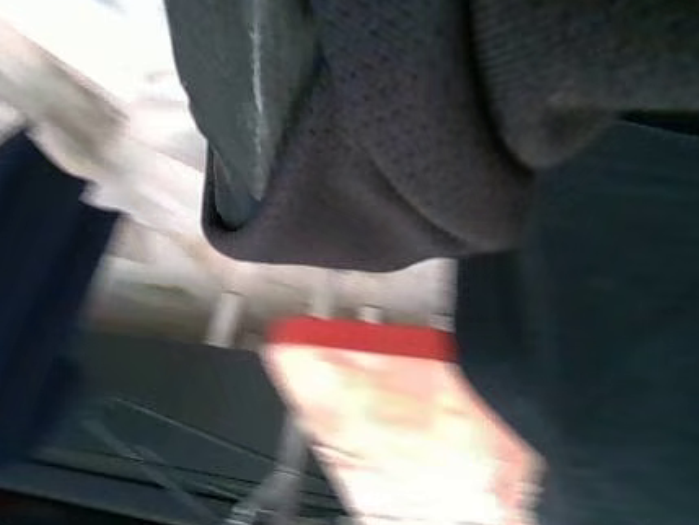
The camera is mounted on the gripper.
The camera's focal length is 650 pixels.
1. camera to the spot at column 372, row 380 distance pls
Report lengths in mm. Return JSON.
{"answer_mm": 373}
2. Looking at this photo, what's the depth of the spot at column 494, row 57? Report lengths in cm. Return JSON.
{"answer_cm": 9.1}
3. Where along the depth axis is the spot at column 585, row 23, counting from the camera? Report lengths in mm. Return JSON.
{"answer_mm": 85}
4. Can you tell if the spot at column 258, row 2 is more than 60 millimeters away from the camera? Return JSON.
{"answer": true}
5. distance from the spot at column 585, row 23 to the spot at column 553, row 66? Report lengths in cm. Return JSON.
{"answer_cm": 0.6}
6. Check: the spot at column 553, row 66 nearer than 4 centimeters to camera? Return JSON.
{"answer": false}
